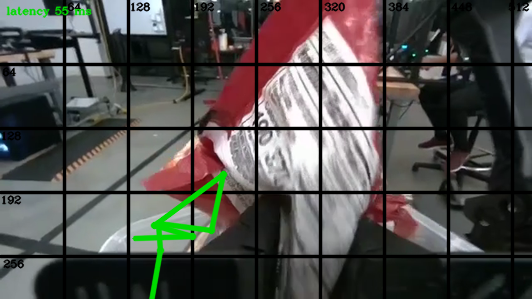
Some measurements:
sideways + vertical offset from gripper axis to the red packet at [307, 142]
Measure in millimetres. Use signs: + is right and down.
[+2, -30]

